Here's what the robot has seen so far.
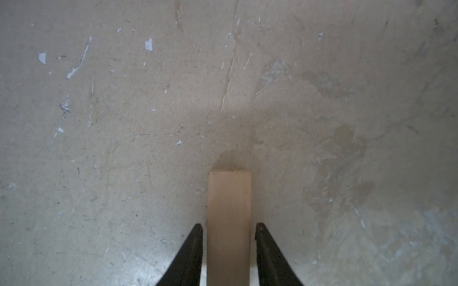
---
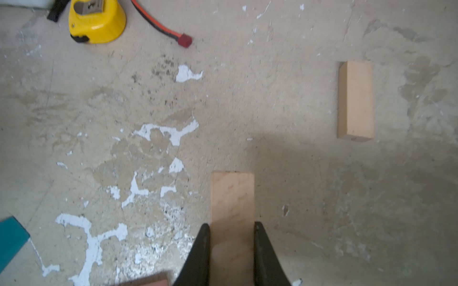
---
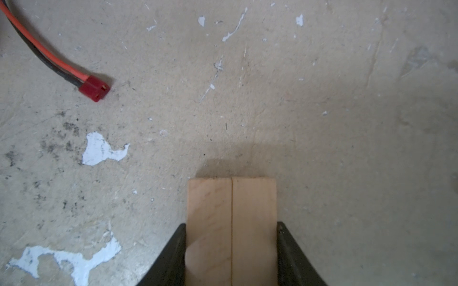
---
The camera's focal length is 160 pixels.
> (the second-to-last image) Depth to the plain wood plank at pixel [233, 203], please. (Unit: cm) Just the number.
8.7
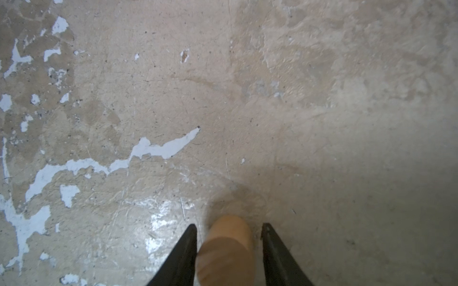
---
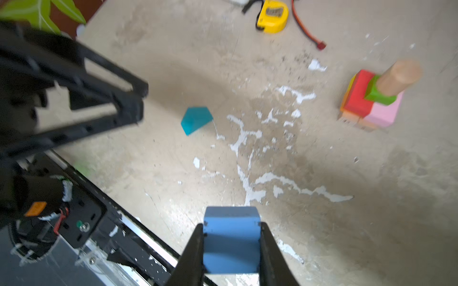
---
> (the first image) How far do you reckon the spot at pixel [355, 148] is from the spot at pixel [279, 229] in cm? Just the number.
7.3
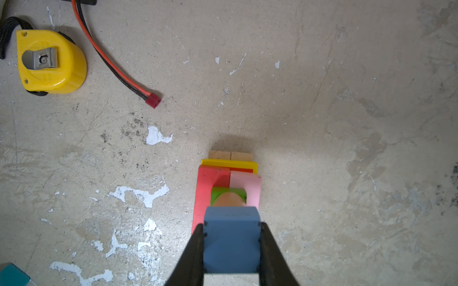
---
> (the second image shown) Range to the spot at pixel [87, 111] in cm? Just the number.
17.8
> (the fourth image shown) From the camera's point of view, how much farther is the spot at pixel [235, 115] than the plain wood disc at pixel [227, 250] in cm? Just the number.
3.3
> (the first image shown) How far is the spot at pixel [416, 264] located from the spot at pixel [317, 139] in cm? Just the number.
10.3
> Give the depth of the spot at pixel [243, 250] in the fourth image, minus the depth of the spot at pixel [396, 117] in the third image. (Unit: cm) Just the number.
-2.9
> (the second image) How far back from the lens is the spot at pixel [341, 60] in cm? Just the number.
18.1
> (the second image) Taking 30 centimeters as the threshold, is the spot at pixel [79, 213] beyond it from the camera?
no
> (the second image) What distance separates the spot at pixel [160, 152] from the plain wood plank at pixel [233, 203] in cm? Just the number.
10.8
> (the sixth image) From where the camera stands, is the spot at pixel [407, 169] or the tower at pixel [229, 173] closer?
tower at pixel [229, 173]
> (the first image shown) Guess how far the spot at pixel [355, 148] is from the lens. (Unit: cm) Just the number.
11.0
